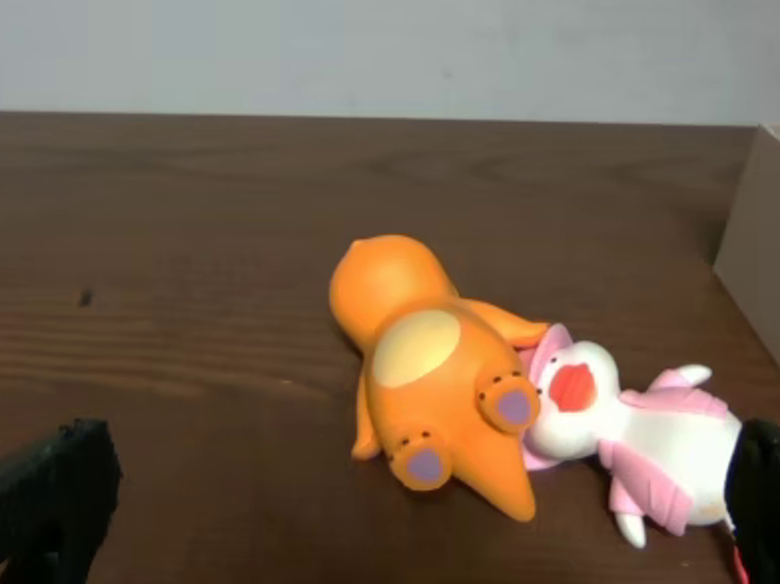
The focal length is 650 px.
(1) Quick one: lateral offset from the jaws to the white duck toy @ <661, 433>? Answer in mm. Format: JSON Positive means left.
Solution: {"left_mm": -99}
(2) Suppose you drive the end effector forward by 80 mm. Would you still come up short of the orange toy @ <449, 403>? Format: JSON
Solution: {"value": true}
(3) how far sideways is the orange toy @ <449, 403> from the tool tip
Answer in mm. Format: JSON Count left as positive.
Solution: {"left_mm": -14}
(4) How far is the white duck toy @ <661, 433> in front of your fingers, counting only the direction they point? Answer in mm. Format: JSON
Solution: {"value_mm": 124}
